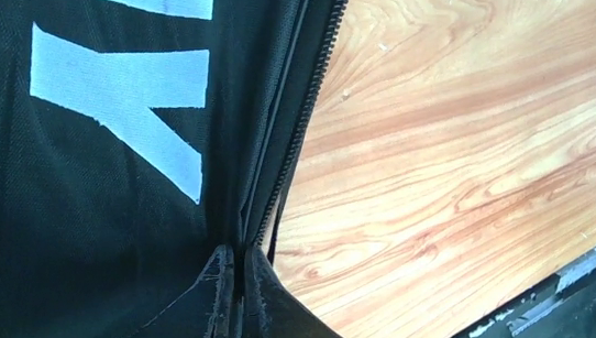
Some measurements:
pixel <301, 292> z-depth ... 20.3 cm.
depth reading for pixel <511, 186> ... 27.8 cm.
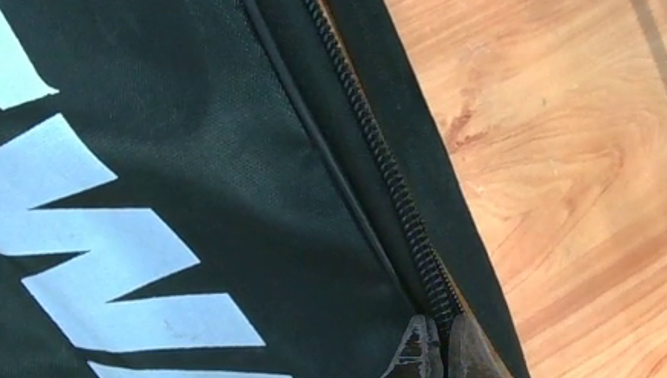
pixel <228, 121> z-depth ... 18.3 cm.
depth reading for pixel <253, 267> ... 19.0 cm.
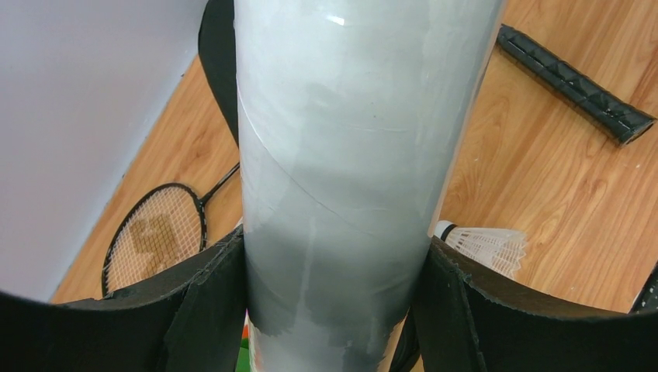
pixel <61, 151> z-depth ... 55.5 cm.
depth reading for pixel <541, 270> ... 29.3 cm.
